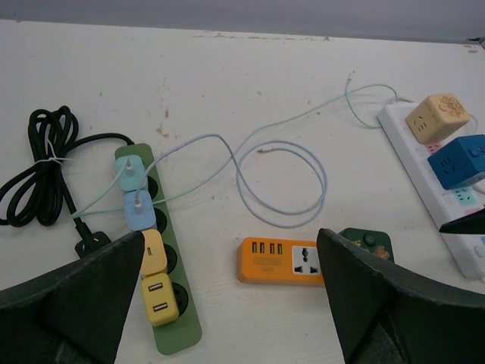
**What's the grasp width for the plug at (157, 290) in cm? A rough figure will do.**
about 3 centimeters

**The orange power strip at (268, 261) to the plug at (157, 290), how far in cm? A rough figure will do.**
about 13 centimeters

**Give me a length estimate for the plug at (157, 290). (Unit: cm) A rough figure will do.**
about 4 centimeters

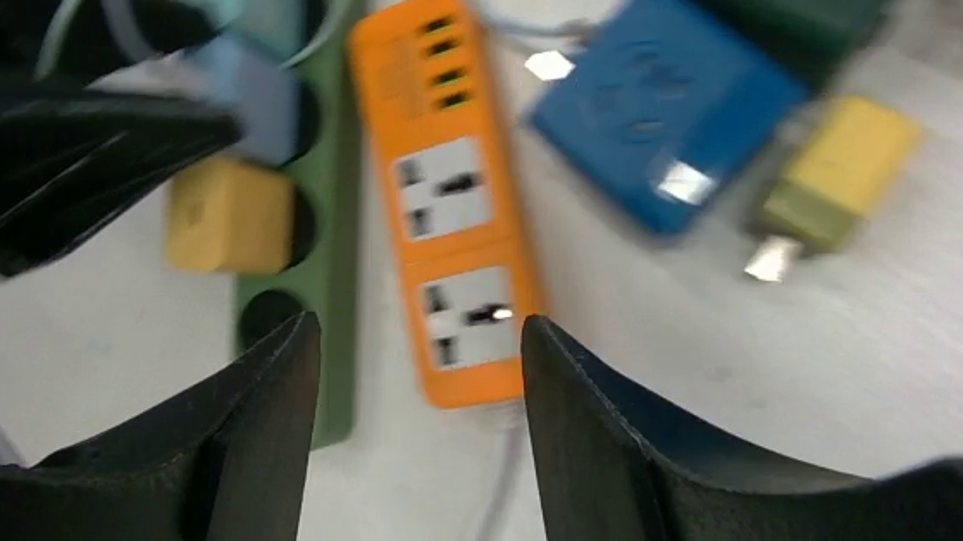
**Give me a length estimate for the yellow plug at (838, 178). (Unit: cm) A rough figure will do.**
about 7 centimeters

